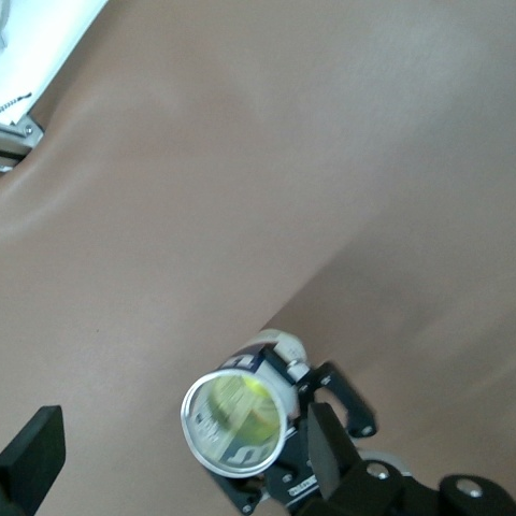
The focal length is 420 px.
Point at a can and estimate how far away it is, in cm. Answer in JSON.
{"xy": [239, 411], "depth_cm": 33.1}
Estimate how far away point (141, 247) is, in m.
0.52
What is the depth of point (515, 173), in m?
0.42
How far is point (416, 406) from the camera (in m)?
0.47
